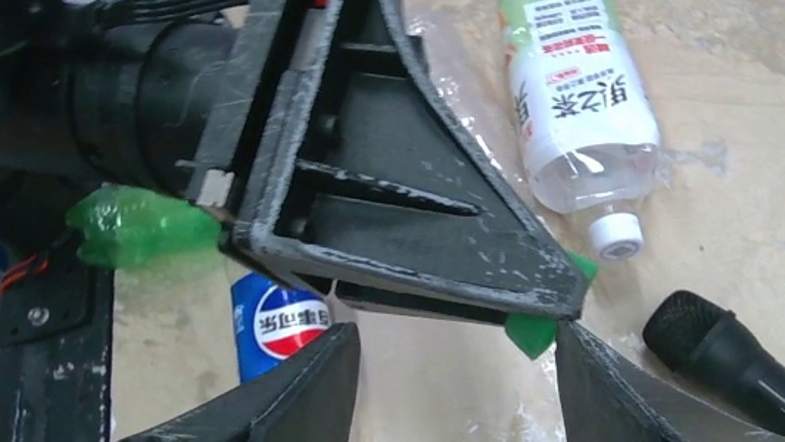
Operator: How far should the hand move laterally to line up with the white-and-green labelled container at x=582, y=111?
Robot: Right: 75 mm.
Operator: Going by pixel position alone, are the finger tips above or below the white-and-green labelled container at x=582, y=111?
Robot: Below.
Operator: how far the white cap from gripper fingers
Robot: Approximately 210 mm.
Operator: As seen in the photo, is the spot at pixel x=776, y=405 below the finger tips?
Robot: Yes.
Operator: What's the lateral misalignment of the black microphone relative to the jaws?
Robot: Right: 157 mm.
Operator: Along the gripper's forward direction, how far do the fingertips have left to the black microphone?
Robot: Approximately 67 mm.
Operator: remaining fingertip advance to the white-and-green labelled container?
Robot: Approximately 218 mm.
